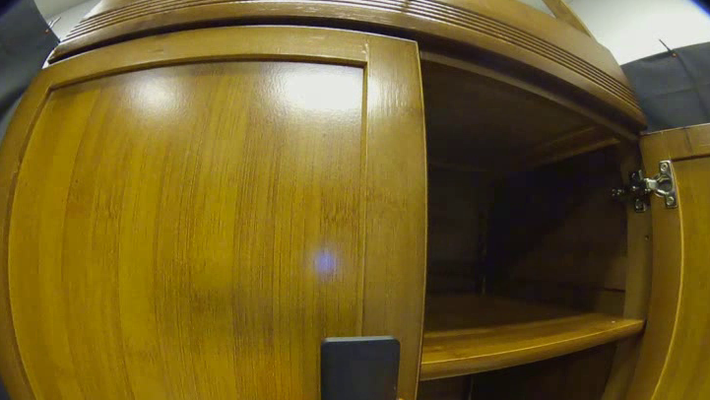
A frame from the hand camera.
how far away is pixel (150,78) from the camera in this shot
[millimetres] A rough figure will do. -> Roughly 139 millimeters.
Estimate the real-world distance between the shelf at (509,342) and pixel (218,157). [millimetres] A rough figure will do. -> Roughly 243 millimeters.
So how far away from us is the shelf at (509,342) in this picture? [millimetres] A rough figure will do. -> Roughly 198 millimeters.
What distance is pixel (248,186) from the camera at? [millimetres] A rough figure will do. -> Roughly 143 millimeters.
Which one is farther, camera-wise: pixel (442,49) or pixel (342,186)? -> Pixel (442,49).
